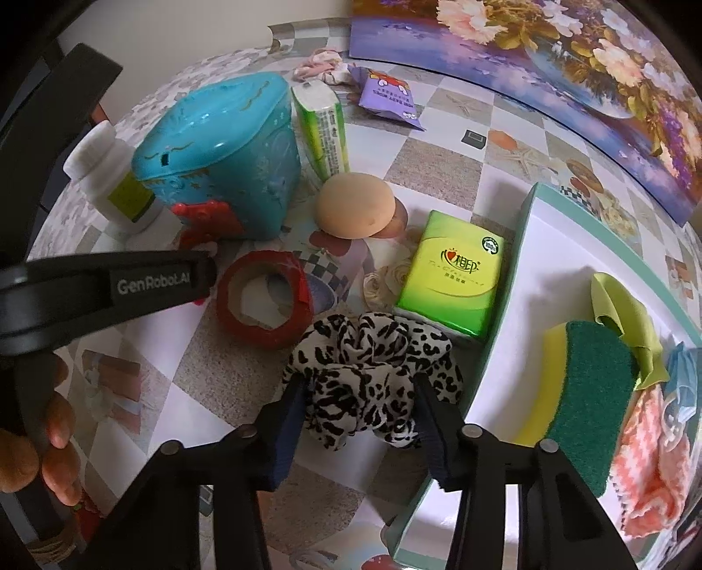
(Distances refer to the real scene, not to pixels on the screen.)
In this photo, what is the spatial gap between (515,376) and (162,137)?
0.226m

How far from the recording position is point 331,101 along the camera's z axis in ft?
0.391

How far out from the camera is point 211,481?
2.22 inches

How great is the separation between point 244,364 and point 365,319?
75 millimetres

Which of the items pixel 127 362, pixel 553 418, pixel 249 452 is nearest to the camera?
pixel 249 452

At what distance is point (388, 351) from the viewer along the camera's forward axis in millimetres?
114

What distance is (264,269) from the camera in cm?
15.0

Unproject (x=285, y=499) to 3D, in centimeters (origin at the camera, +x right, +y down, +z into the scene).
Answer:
(-3.8, 10.3, 11.6)

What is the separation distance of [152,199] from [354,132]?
18.2 cm

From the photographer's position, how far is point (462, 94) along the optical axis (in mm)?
216

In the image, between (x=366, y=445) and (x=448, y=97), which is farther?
(x=448, y=97)

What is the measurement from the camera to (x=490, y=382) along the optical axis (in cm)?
12.8

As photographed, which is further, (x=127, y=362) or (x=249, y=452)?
(x=127, y=362)

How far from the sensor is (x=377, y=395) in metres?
0.100

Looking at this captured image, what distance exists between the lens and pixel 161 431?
127 mm

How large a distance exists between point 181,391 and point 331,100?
195mm

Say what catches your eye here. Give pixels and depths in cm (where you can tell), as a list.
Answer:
- white tray (549,246): 15.0 cm
- orange knit cloth (650,474)
- leopard-print scrunchie (369,373): 10.1 cm
- floral painting (571,66)
- green-yellow sponge (584,395)
- lime cloth (623,316)

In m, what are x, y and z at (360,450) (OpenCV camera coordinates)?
(0.002, 0.072, 0.124)
